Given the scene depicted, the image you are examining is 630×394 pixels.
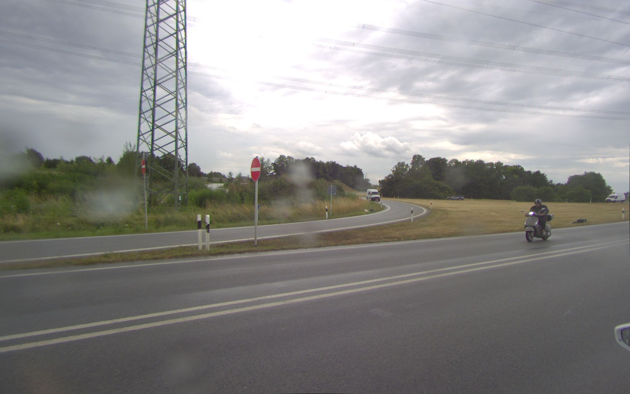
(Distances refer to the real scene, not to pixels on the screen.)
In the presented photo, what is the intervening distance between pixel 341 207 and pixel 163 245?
1100 inches

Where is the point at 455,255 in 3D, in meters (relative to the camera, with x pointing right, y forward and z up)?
(3.88, 9.05, -1.50)

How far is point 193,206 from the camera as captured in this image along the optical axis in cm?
2555

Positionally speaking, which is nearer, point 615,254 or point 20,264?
point 20,264

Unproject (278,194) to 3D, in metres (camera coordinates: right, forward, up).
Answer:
(-4.02, 33.45, 0.48)

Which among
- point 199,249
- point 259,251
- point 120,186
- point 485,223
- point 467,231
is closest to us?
point 199,249

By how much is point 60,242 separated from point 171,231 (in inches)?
167

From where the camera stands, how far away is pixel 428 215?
90.7 feet

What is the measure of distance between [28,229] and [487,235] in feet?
67.1

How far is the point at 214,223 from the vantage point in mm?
18297

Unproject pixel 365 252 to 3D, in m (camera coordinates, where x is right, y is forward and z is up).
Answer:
(1.41, 9.51, -1.49)

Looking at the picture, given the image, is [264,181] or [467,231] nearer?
[467,231]

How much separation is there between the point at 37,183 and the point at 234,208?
29.3 meters

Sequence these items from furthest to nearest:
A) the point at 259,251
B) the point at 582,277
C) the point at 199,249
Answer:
the point at 259,251 > the point at 199,249 > the point at 582,277

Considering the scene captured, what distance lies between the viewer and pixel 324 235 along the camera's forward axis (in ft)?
44.5

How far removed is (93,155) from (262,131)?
200ft

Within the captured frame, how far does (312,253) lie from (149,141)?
71.8 feet

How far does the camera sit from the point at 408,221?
22.1 m

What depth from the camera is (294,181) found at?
38.6m

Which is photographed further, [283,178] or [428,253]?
[283,178]

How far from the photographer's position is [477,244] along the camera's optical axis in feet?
36.1

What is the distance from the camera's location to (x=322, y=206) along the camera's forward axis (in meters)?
32.9

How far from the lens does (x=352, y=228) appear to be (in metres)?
16.4
